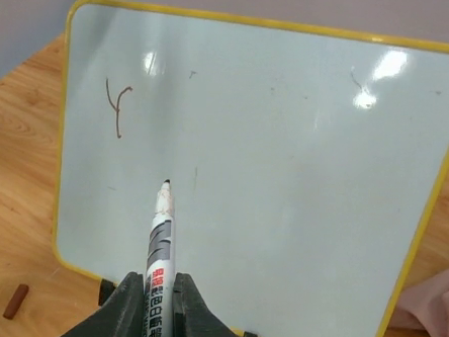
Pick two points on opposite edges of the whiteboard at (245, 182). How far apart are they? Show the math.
True size ≈ 33.5 cm
Edge pixels: (60, 157), (430, 208)
Size in pixels = √((430 - 60)² + (208 - 157)²) = 373 px
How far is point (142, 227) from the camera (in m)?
0.435
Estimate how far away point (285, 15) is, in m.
0.674
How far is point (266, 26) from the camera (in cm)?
33.9
